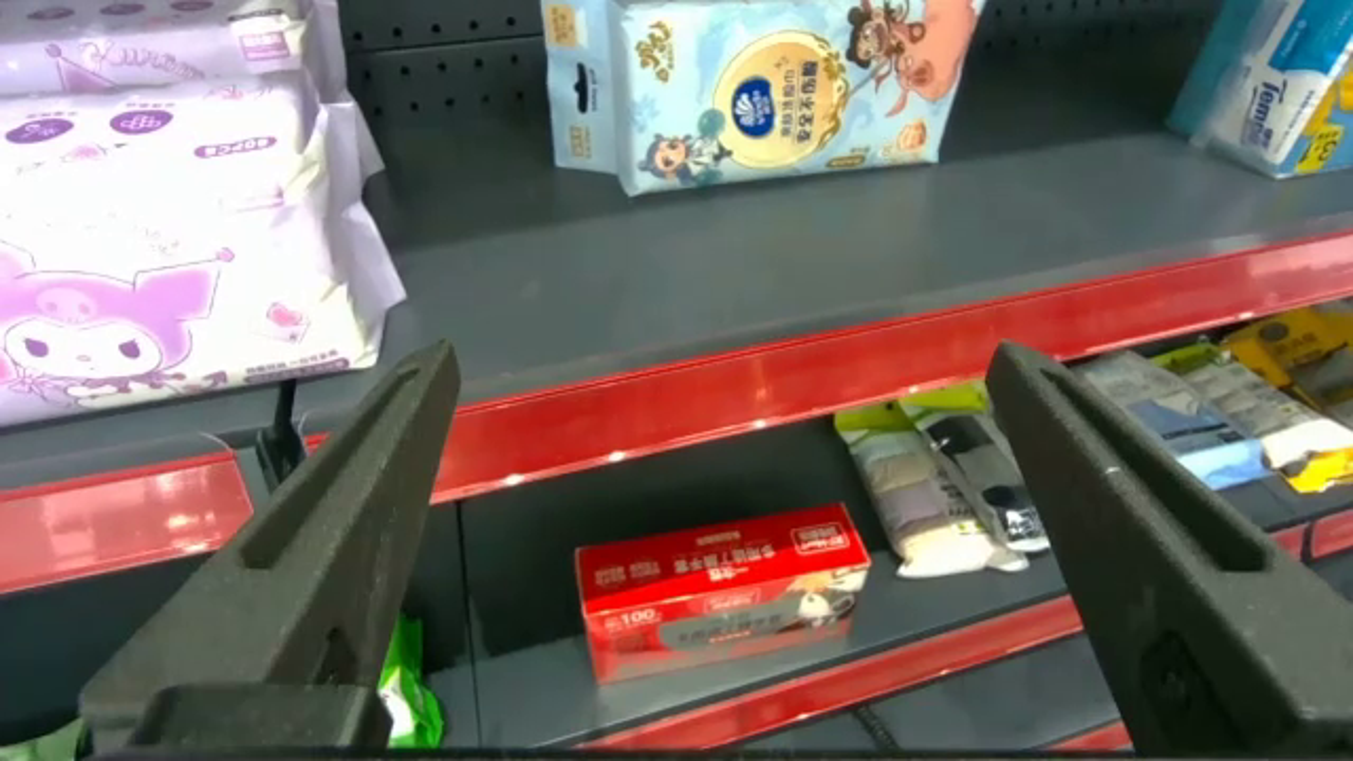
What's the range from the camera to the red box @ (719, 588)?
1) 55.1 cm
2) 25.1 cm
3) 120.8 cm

1

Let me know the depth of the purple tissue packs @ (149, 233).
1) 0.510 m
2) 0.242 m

2

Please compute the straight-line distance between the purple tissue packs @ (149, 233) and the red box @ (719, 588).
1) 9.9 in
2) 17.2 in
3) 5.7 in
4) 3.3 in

2

